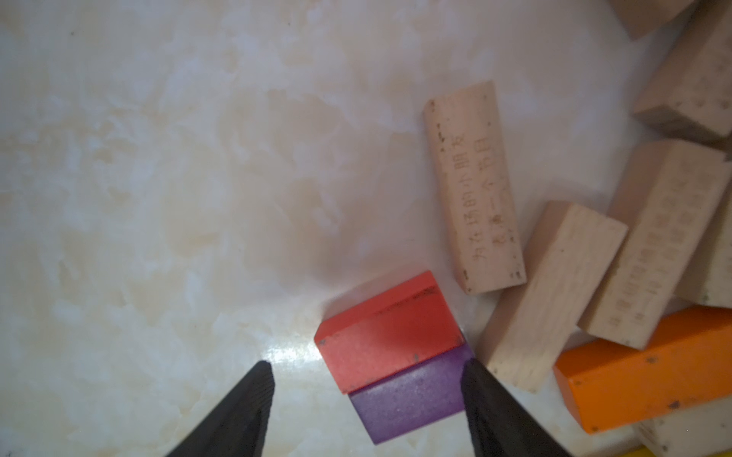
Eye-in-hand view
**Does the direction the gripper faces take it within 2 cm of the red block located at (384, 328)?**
yes

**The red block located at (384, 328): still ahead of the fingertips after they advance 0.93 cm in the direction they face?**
yes

